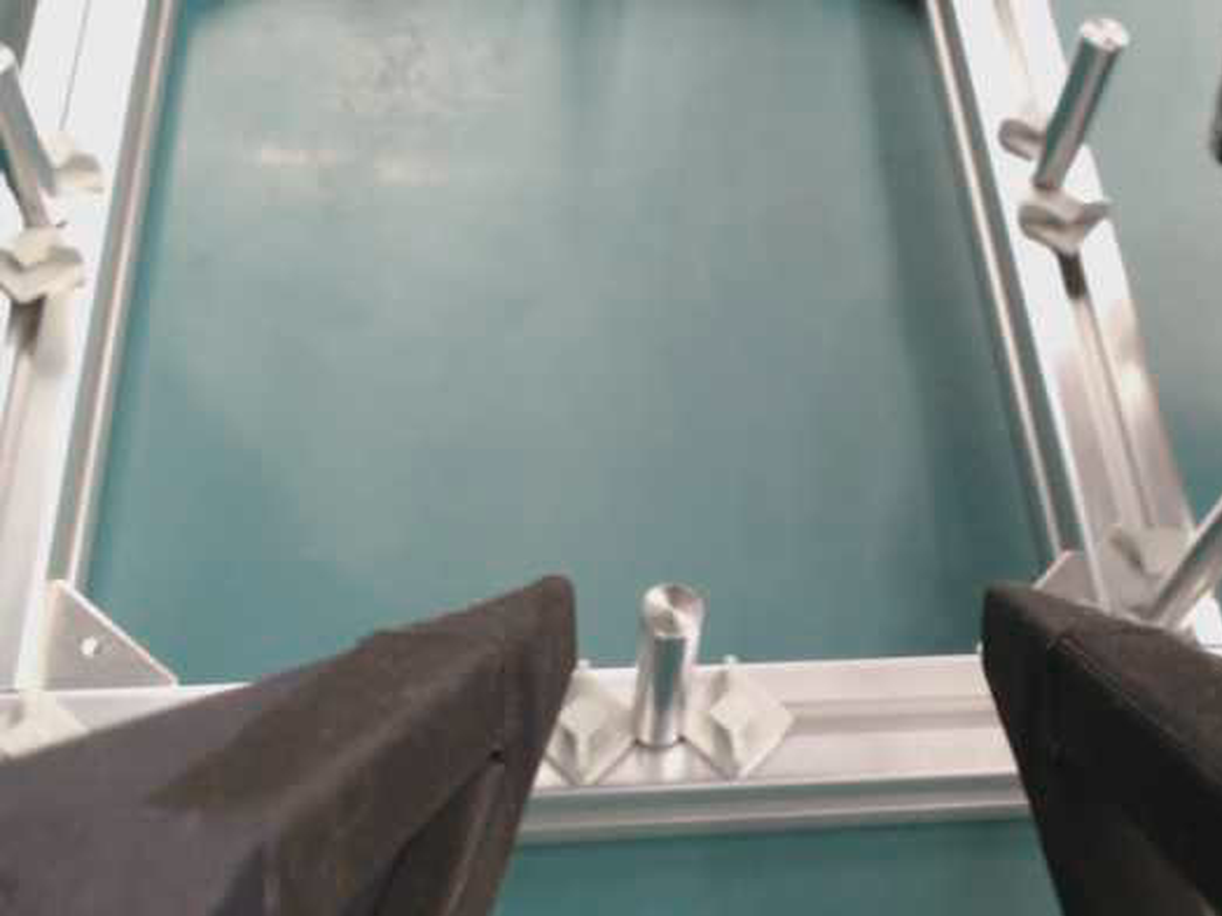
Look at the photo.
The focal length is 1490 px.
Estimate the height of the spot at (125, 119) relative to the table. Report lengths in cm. Measured up from the table, the spot at (125, 119) is at 3.1 cm.
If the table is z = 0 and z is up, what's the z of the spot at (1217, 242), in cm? Measured up from the table, the spot at (1217, 242) is at 0.0 cm.
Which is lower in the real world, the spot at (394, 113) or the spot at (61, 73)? Of the spot at (394, 113) and the spot at (61, 73), the spot at (394, 113) is lower.
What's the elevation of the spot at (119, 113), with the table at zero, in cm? Relative to the table, the height of the spot at (119, 113) is 3.1 cm.
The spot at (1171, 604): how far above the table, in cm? The spot at (1171, 604) is 4.2 cm above the table.
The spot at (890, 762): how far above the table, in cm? Measured up from the table, the spot at (890, 762) is at 2.7 cm.
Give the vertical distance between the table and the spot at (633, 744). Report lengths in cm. Measured up from the table, the spot at (633, 744) is at 2.9 cm.
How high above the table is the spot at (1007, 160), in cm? Relative to the table, the height of the spot at (1007, 160) is 2.9 cm.
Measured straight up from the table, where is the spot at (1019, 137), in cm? Measured up from the table, the spot at (1019, 137) is at 3.5 cm.
